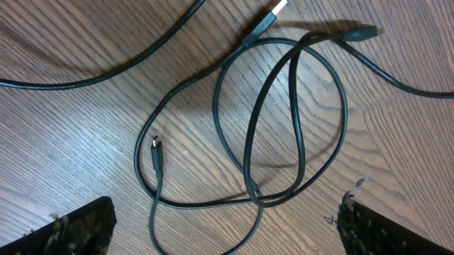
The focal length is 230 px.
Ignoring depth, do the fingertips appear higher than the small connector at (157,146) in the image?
No.
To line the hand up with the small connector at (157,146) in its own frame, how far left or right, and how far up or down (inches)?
The gripper should go 2.4in left and 1.2in down.
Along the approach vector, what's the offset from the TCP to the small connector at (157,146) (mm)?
103mm.
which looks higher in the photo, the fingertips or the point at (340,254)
The fingertips are higher in the photo.
